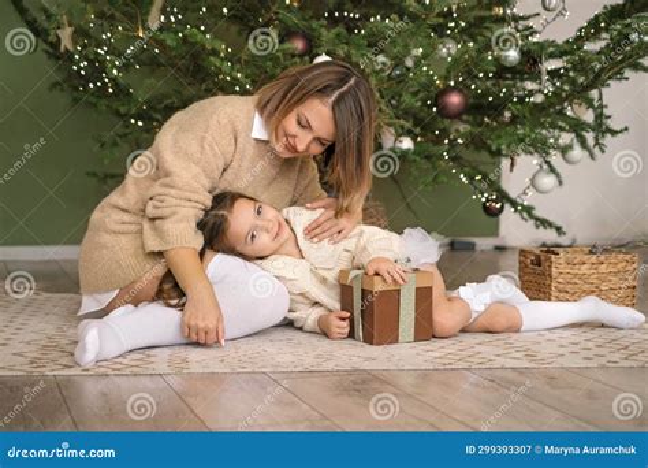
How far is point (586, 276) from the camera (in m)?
3.47
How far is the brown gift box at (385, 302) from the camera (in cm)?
301.5
